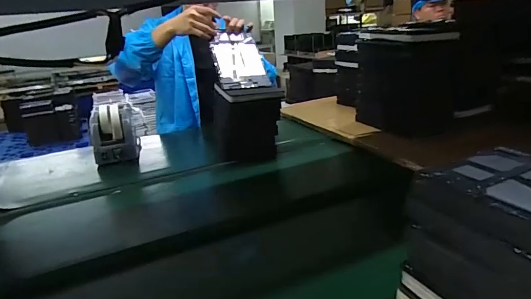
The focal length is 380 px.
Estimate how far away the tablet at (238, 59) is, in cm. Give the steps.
Edges: (218, 79), (274, 80)
Real span ≈ 17.0 cm
Span in pixels = √((274 - 218)² + (80 - 79)²) = 56 px
Depth = focal length × real span / span in pixels = 380 × 17.0 / 56 = 115.4 cm
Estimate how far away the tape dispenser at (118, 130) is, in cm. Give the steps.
Edges: (115, 102), (115, 163)
Real span ≈ 17.5 cm
Span in pixels = 163 - 102 = 61 px
Depth = focal length × real span / span in pixels = 380 × 17.5 / 61 = 109.0 cm
